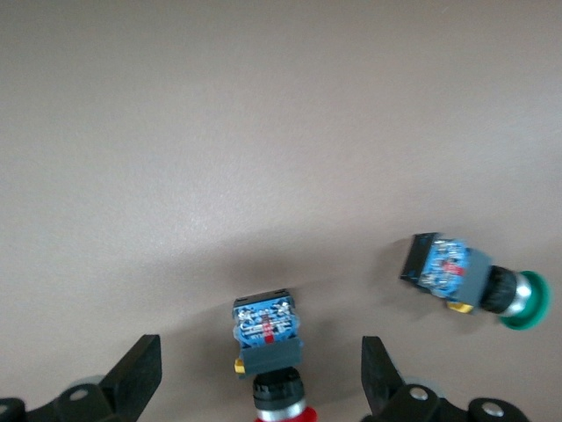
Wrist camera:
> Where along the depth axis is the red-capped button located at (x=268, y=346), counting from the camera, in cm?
19 centimetres
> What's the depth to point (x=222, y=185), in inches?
9 inches
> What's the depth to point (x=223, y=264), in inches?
8 inches
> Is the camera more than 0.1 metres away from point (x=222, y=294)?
yes
